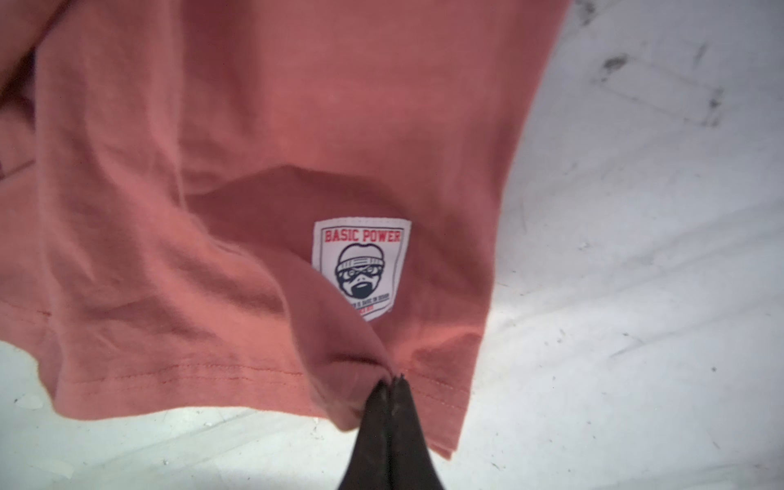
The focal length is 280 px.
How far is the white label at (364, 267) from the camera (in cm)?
12.0
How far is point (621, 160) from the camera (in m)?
0.116
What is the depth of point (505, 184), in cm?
11.6
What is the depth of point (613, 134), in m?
0.114
